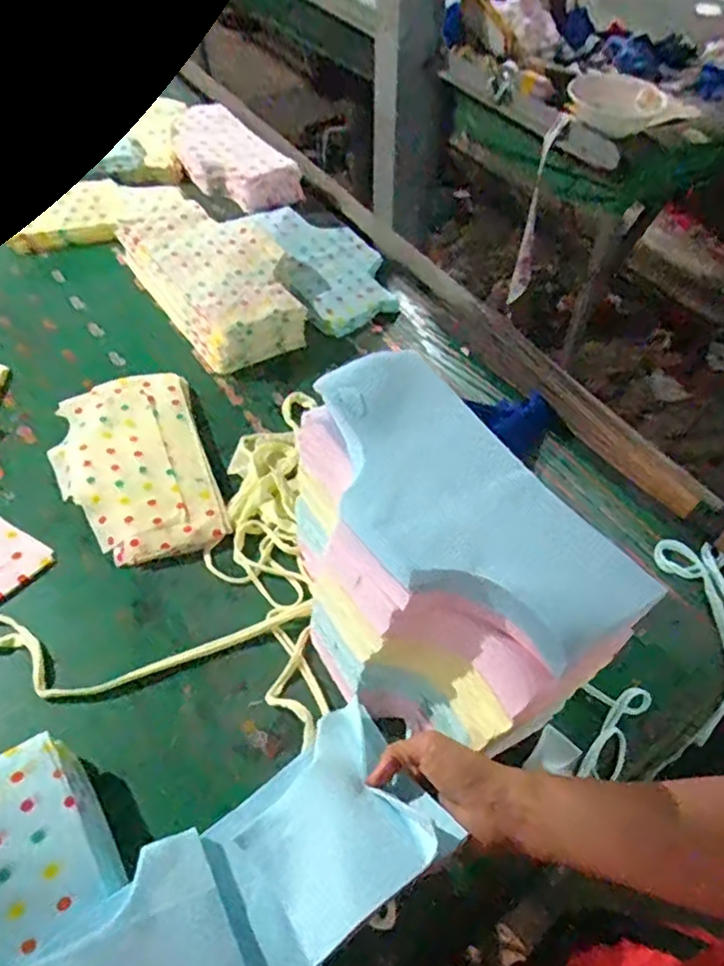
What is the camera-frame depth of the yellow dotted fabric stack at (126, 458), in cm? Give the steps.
Opposite edges: (104, 382), (159, 560)
True size parallel to the image plane ~ 22.3 cm
Size in pixels = sqrt((159 - 104)**2 + (560 - 382)**2) = 186 px
Focal length ~ 650 px
Distance from the camera = focal length * true size / size in pixels = 650 * 22.3 / 186 = 77.9 cm
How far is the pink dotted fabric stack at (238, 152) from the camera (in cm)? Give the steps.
Opposite edges: (186, 109), (302, 199)
True size parallel to the image plane ~ 26.9 cm
Size in pixels = sqrt((302 - 186)**2 + (199 - 109)**2) = 147 px
Distance from the camera = focal length * true size / size in pixels = 650 * 26.9 / 147 = 118.9 cm
